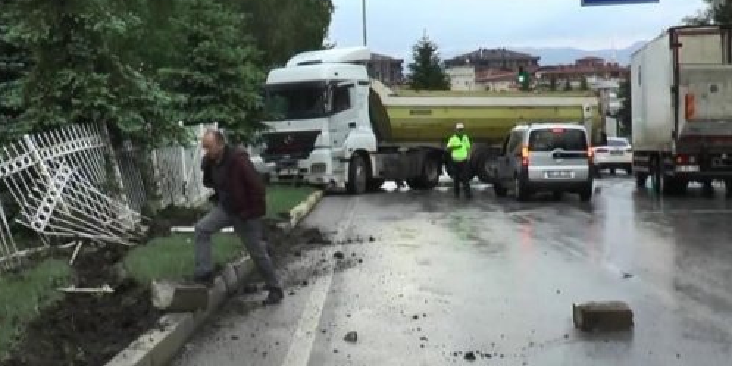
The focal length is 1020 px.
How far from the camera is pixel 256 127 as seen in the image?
26.4 metres

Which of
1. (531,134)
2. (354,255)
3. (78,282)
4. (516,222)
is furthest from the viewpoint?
(531,134)

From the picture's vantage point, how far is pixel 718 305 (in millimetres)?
9302

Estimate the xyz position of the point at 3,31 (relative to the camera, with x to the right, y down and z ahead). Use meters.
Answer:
(-5.98, -2.49, 16.45)

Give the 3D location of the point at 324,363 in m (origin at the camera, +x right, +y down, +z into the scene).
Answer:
(-0.30, 1.27, 7.21)

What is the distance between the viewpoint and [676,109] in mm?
22838

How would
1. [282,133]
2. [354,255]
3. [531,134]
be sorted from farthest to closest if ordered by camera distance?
[282,133], [531,134], [354,255]

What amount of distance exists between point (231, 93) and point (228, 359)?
1797 centimetres

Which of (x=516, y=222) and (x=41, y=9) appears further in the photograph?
(x=516, y=222)

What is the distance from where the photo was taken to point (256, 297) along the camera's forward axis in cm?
1014

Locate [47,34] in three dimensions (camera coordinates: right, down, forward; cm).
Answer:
(-444, -207, 1392)

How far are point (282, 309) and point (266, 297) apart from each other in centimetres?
64

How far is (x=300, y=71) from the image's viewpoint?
27.5m

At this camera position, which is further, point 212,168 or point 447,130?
point 447,130

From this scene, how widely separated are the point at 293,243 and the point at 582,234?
443cm

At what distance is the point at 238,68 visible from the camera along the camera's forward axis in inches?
987

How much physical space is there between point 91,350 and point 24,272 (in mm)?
3382

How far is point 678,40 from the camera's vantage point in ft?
74.5

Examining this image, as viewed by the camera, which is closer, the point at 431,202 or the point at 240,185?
the point at 240,185

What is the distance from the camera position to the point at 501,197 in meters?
25.3

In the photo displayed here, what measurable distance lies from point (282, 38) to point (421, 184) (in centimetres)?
1374

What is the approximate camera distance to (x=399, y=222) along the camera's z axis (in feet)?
60.1

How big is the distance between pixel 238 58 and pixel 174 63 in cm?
189
